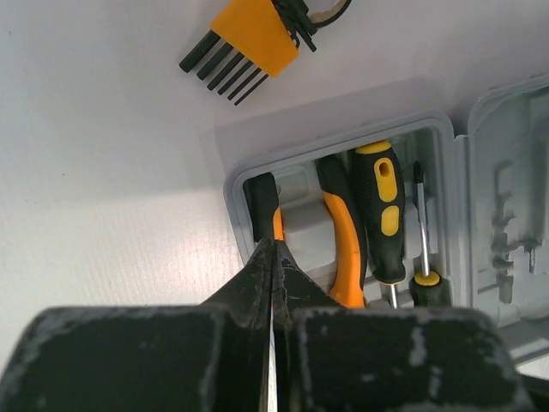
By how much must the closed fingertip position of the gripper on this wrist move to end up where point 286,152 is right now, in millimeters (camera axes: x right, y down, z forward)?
(7, -45, 13)

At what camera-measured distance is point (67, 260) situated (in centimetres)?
17.8

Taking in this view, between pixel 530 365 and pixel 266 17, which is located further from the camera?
pixel 530 365

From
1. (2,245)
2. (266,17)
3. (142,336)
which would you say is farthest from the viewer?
(2,245)

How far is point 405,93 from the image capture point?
0.183 m

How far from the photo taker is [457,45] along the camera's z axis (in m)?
0.179

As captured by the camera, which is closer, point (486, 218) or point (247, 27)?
point (247, 27)

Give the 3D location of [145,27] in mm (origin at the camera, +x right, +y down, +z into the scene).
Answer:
(-59, -81, 149)

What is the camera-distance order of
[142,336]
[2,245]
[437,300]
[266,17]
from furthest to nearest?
[437,300], [2,245], [266,17], [142,336]

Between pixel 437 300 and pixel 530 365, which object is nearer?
pixel 437 300

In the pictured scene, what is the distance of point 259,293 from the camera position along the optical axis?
0.087 m

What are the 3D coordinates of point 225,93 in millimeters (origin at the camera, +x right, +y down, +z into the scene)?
(-26, -56, 165)

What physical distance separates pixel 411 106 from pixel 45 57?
7.16 inches

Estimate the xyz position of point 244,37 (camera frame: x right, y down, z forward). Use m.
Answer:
(-0.014, -0.075, 0.147)

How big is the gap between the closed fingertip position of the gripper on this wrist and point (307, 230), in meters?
0.035

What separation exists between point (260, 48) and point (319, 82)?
3.8 cm

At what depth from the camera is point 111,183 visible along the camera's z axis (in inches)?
6.65

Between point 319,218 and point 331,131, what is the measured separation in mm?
48

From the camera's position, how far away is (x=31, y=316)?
0.184 meters

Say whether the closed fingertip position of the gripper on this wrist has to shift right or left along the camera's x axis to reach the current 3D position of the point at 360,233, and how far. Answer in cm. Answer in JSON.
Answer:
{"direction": "right", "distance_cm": 4.7}

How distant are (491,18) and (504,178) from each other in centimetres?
9.2

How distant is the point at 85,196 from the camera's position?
0.553ft

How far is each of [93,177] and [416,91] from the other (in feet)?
0.580

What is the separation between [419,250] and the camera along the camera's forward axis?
0.197 meters

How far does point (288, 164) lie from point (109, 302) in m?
0.130

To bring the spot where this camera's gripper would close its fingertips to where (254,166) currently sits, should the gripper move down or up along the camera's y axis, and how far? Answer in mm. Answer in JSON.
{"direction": "up", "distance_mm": 38}

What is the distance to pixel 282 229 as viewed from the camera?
176 mm
